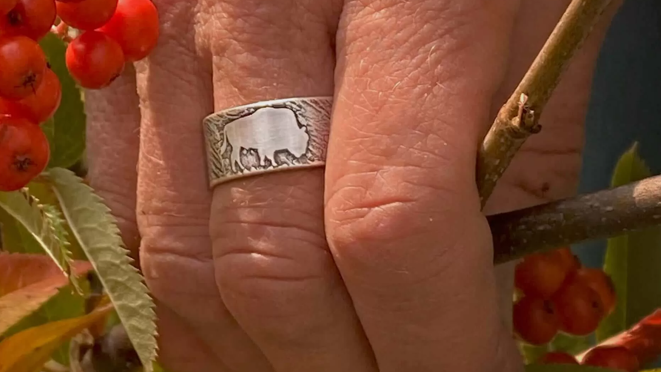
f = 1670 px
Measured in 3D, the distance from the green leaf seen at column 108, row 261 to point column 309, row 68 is 2 in.
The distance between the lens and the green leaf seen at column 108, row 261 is 11 in.
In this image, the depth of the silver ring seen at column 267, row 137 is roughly 12 in.
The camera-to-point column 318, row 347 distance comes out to 12 in.
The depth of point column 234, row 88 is 12 in.
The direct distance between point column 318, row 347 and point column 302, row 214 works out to 1 in.
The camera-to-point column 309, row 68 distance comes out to 12 in.
